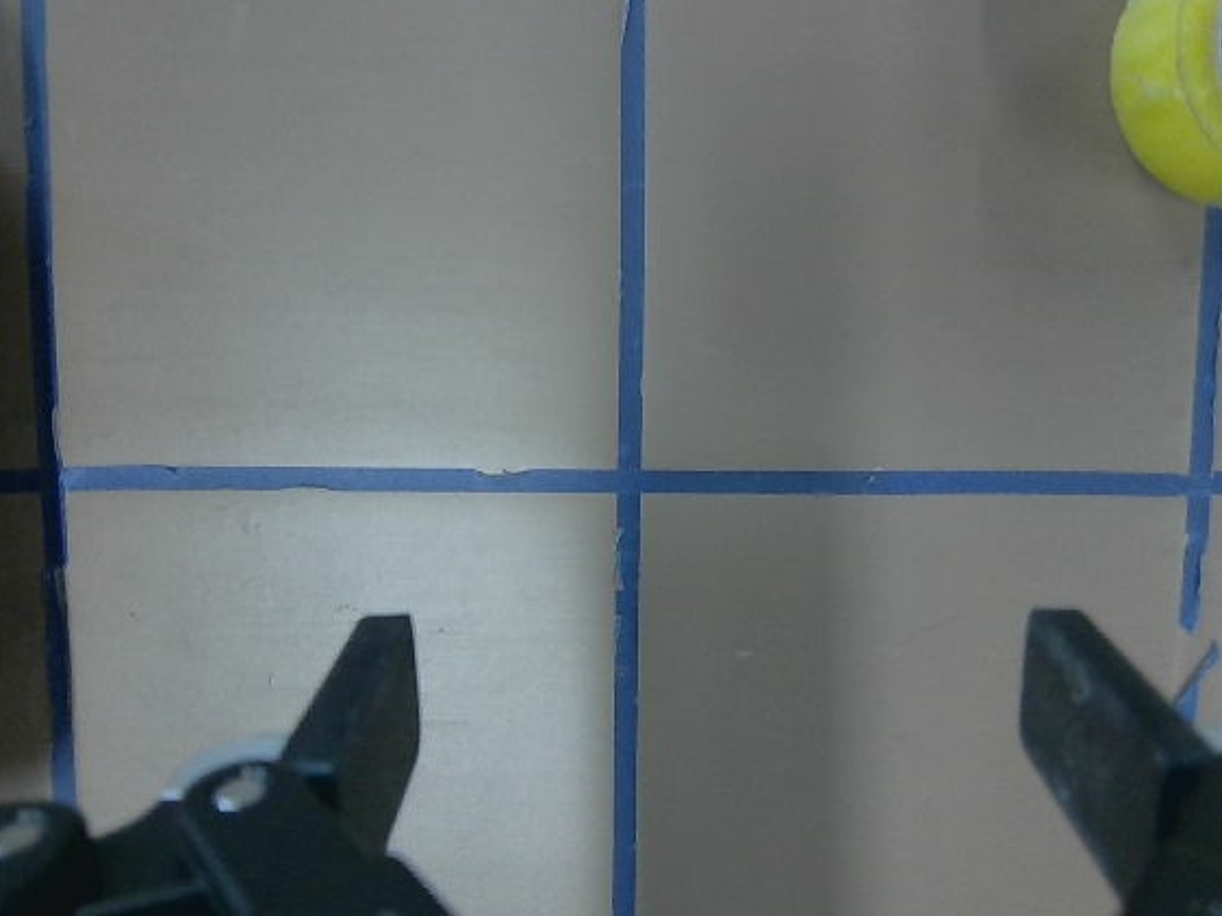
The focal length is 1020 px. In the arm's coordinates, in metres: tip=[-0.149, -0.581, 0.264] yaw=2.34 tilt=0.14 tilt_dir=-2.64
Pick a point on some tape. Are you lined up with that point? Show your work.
Tape: pixel (1188, 129)
Going straight down, the gripper lands at: (665, 438)
Offset right in the image ≈ 0.191 m
Offset up in the image ≈ 0.116 m
Image right, in the arm's axes = (cos(yaw), sin(yaw)) = (cos(2.34), sin(2.34)) = (-0.696, 0.718)
Image up, in the arm's axes = (-sin(yaw), cos(yaw)) = (-0.718, -0.696)
Move = offset right * image right + offset up * image up = 0.191 * (-0.696, 0.718) + 0.116 * (-0.718, -0.696) = (-0.216, 0.056) m
Goal = tip + move = (-0.149, -0.581) + (-0.216, 0.056) = (-0.365, -0.525) m
Length of the move = sqrt((-0.216)^2 + 0.056^2) = 0.223 m
Lined up (within 0.02 m)? 0.223 >= 0.02, so no
